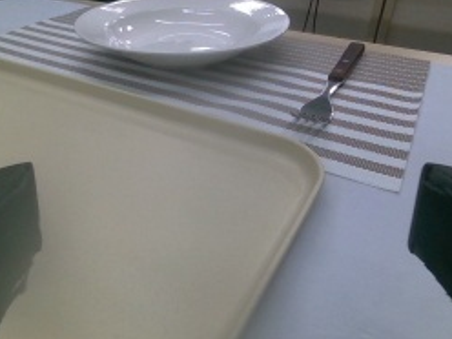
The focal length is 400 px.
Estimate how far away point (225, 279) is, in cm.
16.6
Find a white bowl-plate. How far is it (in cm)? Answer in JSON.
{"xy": [181, 24], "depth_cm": 45.6}
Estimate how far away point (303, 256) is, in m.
0.180
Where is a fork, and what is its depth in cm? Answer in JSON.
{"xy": [328, 90], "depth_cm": 32.3}
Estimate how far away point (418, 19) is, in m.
1.321
